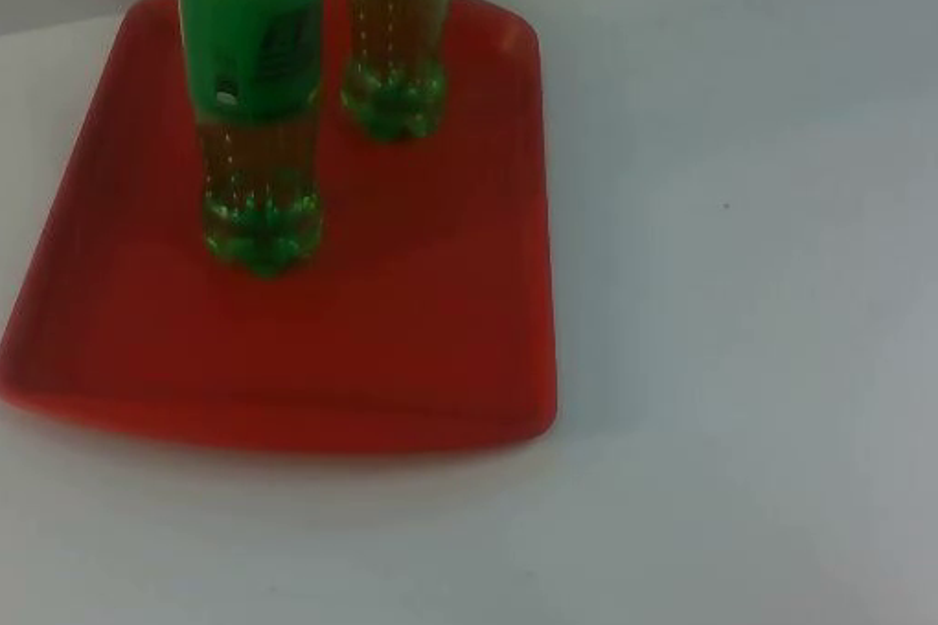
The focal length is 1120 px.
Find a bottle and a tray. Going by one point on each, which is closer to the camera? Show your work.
Bottle: at (249, 11), depth ≈ 45.0 cm
Tray: at (409, 342), depth ≈ 54.1 cm
Depths: 45.0 < 54.1
Closer to the camera: bottle
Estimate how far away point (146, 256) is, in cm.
57.3
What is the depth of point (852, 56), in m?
0.722
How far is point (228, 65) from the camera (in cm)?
47.0
